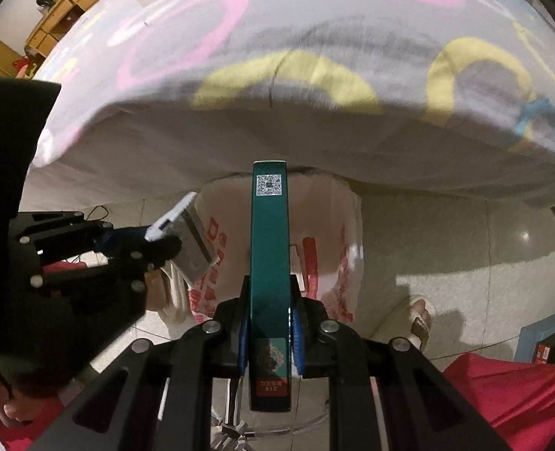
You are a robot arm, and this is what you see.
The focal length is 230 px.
* **farther one between the bed at (328, 144) and the long teal box at (270, 248):** The bed.
* **proximity winner the surface at (140, 291) vs the surface at (392, 309):** The surface at (140, 291).
* **the surface at (113, 295) vs the surface at (215, 213) farther:** The surface at (215, 213).
* **range to the pale tiled floor at (451, 298):** 40.5 centimeters.
* **the surface at (309, 213) distance from viewpoint:** 40.2 centimeters.
